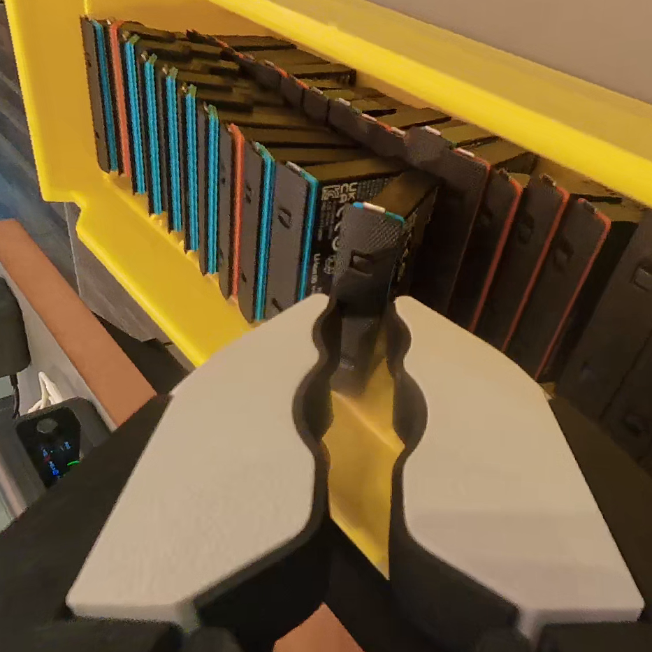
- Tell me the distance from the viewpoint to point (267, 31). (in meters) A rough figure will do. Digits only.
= 0.26
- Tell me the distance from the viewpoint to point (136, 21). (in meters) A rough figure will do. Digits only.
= 0.23
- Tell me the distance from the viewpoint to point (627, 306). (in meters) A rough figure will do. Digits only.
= 0.13
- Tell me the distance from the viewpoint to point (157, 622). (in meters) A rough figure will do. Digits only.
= 0.06
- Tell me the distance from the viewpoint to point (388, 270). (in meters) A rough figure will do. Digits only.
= 0.13
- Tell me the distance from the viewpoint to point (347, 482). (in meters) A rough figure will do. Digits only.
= 0.15
